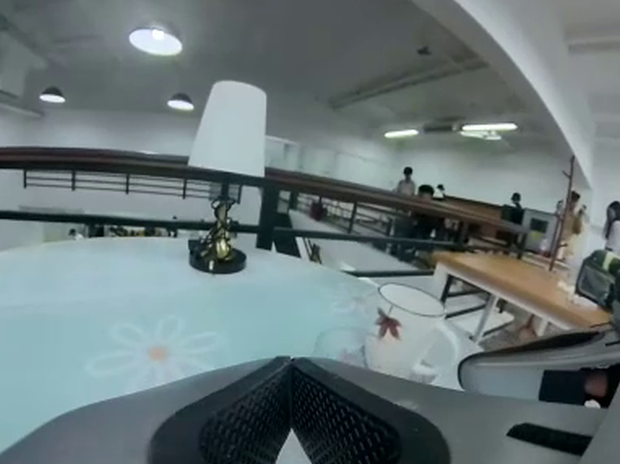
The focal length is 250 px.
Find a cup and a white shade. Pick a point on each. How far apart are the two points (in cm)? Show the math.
Cup: pixel (411, 317), depth ≈ 21.3 cm
White shade: pixel (231, 135), depth ≈ 42.2 cm
Difference in the image plane ≈ 34.1 cm
Depth difference = 42.2 − 21.3 = 20.9 cm
Total distance = √(difference in the image plane² + depth difference²) = √(34.1² + 20.9²) = 40.0 cm
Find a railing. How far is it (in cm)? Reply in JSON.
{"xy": [64, 166], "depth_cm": 61.5}
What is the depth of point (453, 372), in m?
0.27
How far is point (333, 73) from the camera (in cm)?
407.1
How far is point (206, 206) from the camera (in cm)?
551.1
